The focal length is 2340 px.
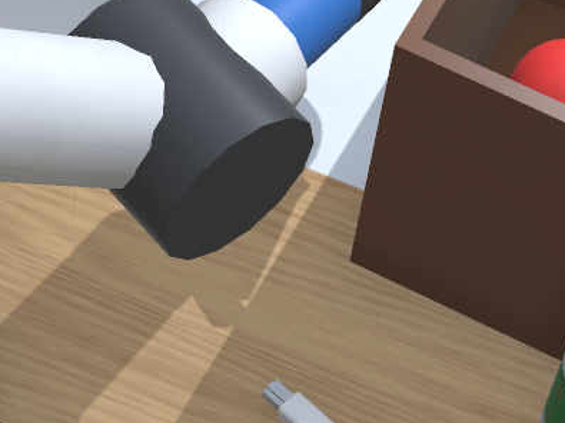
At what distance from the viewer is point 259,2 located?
4.211ft

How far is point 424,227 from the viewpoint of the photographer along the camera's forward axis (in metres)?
1.38

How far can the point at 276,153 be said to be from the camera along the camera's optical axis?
122.6cm

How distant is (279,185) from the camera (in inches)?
49.49

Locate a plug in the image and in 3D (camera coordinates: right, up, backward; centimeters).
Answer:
(303, 417), at (1.2, -12.0, -136.2)
